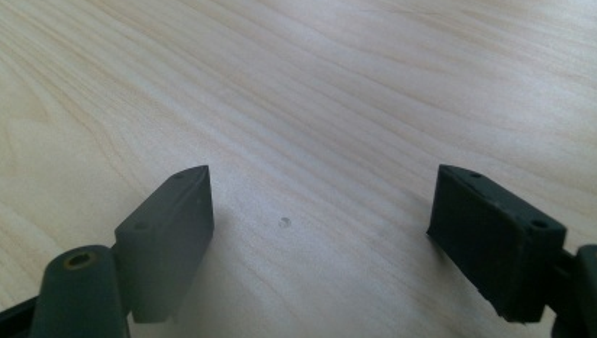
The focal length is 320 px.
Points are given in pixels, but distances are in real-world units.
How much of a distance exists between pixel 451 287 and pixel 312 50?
11.1cm

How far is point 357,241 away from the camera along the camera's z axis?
102mm

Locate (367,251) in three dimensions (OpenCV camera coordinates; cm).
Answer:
(2.2, 2.6, 10.1)

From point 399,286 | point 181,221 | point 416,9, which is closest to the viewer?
point 181,221

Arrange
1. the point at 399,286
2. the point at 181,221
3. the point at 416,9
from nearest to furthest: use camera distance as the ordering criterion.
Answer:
the point at 181,221
the point at 399,286
the point at 416,9

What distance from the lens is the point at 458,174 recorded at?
0.082 meters

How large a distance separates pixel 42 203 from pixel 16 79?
2.73 inches

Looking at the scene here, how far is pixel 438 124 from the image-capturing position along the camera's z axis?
0.411ft

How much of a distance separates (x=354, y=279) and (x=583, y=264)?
0.054 m

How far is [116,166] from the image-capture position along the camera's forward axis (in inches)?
4.52

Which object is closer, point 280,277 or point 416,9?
point 280,277

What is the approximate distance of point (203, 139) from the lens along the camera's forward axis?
0.121 metres

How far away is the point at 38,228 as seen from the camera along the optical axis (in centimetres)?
10.3

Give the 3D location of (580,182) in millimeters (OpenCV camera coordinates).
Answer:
(101, 5, 113)

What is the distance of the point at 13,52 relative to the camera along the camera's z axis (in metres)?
0.144

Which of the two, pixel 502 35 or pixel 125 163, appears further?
pixel 502 35

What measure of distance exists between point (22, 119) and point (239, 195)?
0.098 meters

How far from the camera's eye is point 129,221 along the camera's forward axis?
2.43 inches

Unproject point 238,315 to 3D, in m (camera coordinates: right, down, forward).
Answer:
(-0.018, 0.043, 0.091)

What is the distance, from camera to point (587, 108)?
0.426 feet

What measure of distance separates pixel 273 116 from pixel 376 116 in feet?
0.136

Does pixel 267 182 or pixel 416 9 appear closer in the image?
pixel 267 182
